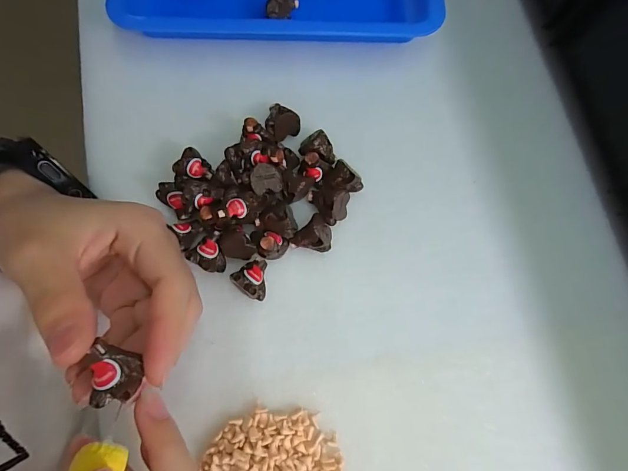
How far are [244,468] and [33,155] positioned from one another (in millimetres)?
196

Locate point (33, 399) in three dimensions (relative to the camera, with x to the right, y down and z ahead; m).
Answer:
(-0.139, 0.081, 0.182)

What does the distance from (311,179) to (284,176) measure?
0.056 feet

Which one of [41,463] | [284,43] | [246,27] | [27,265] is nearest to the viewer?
[27,265]

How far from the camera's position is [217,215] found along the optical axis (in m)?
0.20

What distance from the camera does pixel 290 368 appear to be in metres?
0.22

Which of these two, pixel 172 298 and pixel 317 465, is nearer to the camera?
pixel 172 298

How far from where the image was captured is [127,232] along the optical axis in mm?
165

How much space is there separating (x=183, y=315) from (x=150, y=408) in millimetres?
38

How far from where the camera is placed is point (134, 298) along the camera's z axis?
0.18 meters

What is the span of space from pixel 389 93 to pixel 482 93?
7.6 cm

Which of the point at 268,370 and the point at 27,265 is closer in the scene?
the point at 27,265

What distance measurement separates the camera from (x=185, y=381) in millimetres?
202

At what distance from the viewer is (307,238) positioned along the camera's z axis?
0.21m

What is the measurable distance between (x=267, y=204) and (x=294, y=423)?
4.85 inches

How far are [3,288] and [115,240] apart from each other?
76 mm

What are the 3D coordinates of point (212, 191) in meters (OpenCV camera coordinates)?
(-0.059, -0.025, 0.212)

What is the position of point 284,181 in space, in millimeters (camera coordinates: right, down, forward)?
(-17, -32, 217)

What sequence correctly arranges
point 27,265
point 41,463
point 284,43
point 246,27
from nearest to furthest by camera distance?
point 27,265
point 41,463
point 246,27
point 284,43

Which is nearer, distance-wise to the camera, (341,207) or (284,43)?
(341,207)

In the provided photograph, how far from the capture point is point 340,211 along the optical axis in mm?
222

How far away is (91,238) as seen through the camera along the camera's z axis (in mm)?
162

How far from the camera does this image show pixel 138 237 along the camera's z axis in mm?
165
